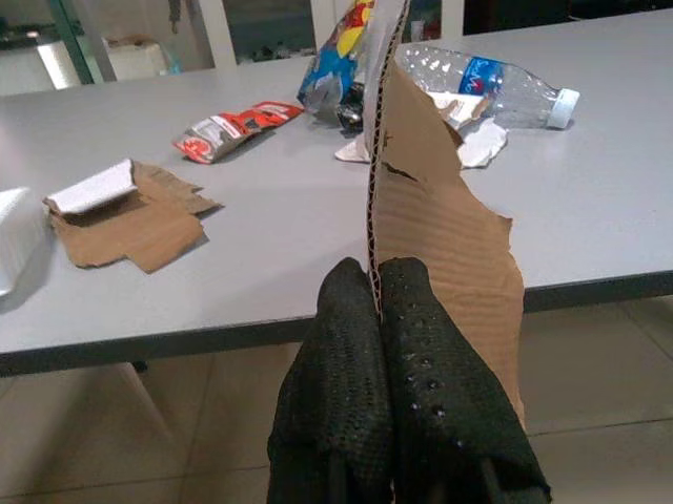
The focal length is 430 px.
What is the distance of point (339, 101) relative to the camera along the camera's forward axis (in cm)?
37.3

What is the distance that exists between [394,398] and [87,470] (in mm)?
1027

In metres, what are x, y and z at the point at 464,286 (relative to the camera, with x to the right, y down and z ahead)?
(0.045, 0.012, 0.155)

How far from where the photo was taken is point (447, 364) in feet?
0.204

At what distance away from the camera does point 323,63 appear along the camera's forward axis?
1.256ft

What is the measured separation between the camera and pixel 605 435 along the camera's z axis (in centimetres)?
80.5

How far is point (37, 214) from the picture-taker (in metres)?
0.292

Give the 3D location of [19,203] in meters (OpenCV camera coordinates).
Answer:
(-0.214, -0.033, 0.285)

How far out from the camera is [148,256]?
25.9cm

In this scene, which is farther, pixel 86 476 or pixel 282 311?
pixel 86 476

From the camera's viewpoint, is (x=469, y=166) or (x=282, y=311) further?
(x=469, y=166)

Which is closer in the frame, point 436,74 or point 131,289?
point 131,289

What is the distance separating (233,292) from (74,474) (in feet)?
2.903

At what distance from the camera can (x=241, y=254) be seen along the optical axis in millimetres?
255

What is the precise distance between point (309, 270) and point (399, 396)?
175 mm

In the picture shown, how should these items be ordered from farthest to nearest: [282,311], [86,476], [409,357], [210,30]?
[210,30] > [86,476] > [282,311] > [409,357]

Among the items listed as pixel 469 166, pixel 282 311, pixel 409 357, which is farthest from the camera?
pixel 469 166

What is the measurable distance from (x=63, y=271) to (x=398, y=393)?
0.261m

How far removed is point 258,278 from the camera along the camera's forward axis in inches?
9.24

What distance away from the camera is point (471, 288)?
0.156 meters

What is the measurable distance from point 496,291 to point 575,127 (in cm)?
26.5

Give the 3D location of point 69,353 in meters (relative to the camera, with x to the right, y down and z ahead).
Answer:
(-0.134, 0.050, 0.212)

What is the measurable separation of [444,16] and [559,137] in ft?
3.131
